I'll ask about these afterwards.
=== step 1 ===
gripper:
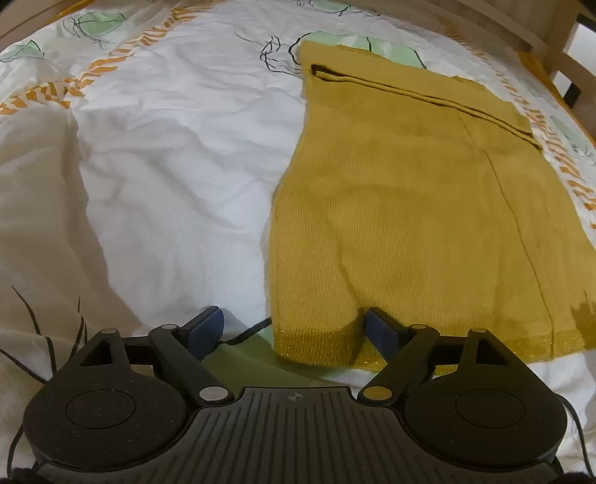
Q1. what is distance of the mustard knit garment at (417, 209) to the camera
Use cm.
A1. Roughly 17.1 cm

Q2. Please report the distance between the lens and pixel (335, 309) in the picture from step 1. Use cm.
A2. Roughly 12.9 cm

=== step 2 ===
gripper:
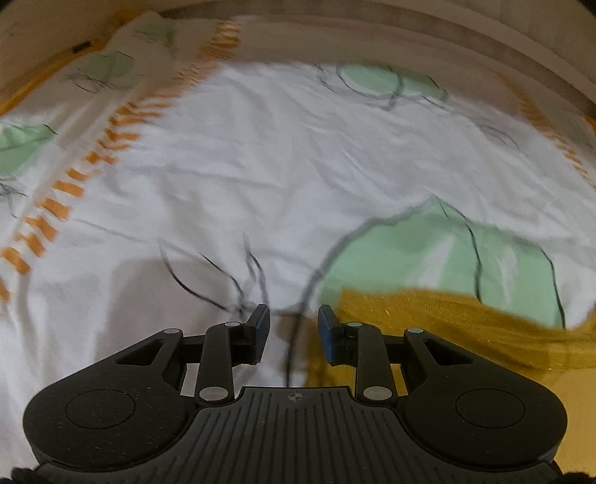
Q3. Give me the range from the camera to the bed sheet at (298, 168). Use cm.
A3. Roughly 24.4 cm

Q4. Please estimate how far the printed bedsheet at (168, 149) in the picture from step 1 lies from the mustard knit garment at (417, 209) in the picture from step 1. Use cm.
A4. Roughly 18.2 cm

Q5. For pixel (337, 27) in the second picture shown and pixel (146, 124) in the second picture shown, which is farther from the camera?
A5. Pixel (337, 27) in the second picture shown

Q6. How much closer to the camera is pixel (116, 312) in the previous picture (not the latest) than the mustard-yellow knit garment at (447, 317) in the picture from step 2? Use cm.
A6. 3.5 cm

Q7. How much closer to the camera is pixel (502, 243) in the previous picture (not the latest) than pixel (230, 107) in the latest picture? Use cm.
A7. 16.3 cm

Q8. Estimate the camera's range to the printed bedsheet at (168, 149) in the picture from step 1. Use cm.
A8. Roughly 18.1 cm

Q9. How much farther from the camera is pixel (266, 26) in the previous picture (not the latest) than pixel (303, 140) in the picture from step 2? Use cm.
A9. 11.7 cm

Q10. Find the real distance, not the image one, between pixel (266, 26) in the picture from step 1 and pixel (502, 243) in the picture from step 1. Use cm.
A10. Roughly 51.3 cm

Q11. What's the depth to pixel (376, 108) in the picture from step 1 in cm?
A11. Roughly 24.0 cm

